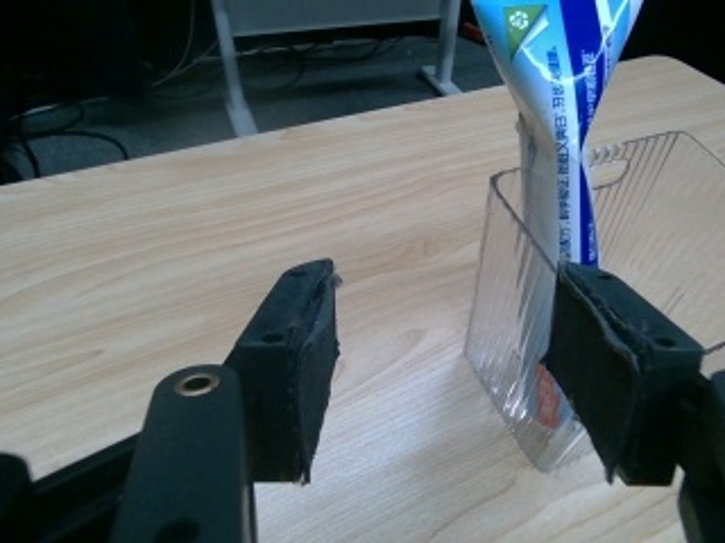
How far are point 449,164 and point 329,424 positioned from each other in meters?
0.237

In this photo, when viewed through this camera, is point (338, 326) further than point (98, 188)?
No

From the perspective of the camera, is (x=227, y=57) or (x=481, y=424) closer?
(x=481, y=424)

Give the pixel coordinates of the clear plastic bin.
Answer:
(696,261)

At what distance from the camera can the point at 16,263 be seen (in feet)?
1.045

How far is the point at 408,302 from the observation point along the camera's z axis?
29.8 cm

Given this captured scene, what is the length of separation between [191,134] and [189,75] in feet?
1.241

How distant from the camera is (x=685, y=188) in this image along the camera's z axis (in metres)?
0.223

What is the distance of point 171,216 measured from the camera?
1.144ft

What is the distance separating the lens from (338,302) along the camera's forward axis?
29.8cm

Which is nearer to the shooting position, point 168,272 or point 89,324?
point 89,324

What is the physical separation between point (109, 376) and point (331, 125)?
0.877 ft

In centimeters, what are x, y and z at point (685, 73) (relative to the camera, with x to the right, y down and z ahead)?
(35.7, -22.0, 51.7)

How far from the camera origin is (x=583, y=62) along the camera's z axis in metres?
0.151

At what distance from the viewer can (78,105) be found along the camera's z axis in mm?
1647

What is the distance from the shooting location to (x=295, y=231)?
33.9 centimetres

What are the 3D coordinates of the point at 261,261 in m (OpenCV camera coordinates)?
(-0.064, -0.006, 0.321)

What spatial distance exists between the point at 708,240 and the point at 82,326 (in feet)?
1.080
